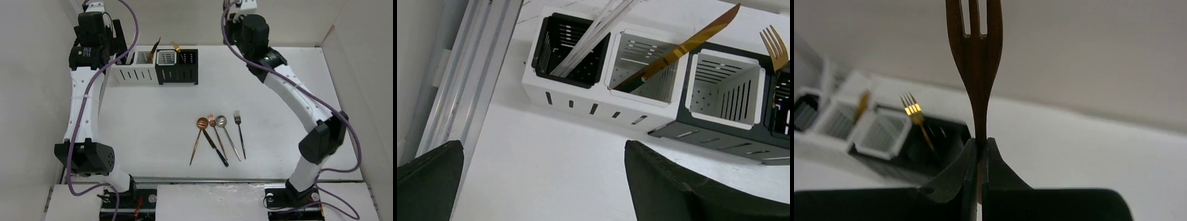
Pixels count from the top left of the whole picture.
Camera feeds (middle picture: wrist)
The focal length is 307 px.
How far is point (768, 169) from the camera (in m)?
0.460
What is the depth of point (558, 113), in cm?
48.9
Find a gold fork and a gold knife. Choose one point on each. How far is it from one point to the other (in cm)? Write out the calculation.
Gold fork: pixel (774, 46), depth ~ 34.3 cm
Gold knife: pixel (683, 46), depth ~ 35.0 cm
Gap across the image ~ 10.0 cm
Depth gap = 35.0 - 34.3 = 0.7 cm
Straight-line distance = sqrt(gap across the image**2 + depth gap**2) = sqrt(10.0**2 + 0.7**2) = 10.0 cm
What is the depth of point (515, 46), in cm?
51.5
